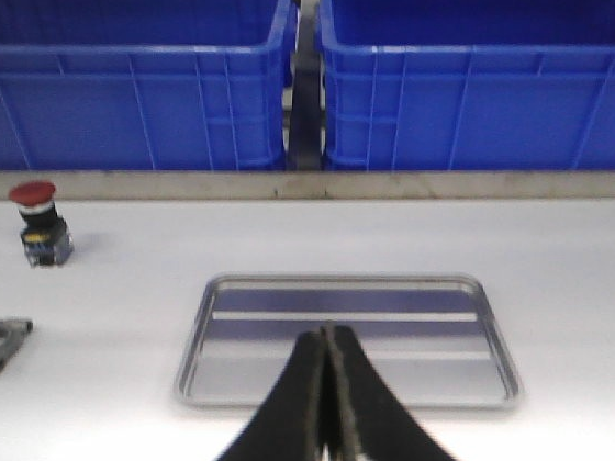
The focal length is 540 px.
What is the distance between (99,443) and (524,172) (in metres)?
0.488

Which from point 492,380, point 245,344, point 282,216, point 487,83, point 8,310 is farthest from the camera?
point 282,216

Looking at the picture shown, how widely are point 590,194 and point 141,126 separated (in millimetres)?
500

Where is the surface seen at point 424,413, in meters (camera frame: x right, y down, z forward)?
(0.078, 0.121, 0.362)

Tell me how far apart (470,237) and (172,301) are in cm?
29.5

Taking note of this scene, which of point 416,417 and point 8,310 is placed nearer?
point 416,417

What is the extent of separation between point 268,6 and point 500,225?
46.5 centimetres

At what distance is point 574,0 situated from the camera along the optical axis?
768 mm

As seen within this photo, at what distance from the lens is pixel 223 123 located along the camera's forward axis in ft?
1.875

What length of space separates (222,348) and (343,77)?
0.947 ft

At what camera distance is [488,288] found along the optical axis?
475 millimetres

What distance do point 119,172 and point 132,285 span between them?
17.6 centimetres

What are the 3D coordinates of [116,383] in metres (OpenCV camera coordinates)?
(-0.135, 0.109, 0.390)

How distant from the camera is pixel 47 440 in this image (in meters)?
0.351

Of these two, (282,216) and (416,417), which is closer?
(416,417)

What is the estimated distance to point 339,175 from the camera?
601 mm

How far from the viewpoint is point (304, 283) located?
47.8 centimetres

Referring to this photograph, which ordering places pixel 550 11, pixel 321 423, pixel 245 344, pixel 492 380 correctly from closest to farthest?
pixel 321 423, pixel 492 380, pixel 245 344, pixel 550 11

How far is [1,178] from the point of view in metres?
0.611

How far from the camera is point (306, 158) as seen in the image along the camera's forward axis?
2.028 ft

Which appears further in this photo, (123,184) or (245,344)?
(123,184)

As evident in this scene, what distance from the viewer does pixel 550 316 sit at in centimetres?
44.4

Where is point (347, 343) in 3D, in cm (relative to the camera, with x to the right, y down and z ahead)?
(0.8, 2.2, 10.5)
